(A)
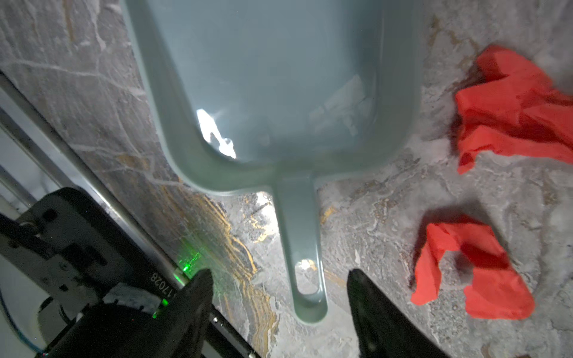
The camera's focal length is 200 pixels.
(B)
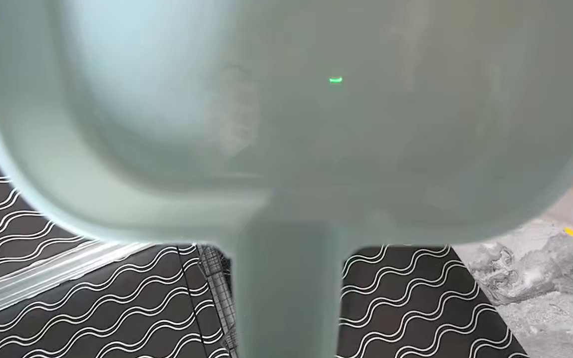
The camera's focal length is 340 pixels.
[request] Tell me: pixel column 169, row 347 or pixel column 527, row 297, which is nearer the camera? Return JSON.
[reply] {"value": "pixel column 527, row 297"}
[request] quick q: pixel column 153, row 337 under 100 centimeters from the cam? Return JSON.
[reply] {"value": true}
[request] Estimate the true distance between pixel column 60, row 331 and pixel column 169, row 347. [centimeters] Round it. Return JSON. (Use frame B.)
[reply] {"value_cm": 19}
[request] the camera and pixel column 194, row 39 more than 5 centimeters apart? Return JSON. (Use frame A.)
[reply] {"value": true}
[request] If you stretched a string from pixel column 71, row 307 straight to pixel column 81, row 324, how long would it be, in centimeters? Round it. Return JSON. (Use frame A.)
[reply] {"value_cm": 3}
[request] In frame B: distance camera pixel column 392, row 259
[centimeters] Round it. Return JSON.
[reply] {"value_cm": 62}
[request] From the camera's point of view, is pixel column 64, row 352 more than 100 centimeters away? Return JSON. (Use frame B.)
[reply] {"value": false}
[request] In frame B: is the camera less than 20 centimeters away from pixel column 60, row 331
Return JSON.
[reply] {"value": false}
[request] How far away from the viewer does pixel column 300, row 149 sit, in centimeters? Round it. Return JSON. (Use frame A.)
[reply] {"value_cm": 12}
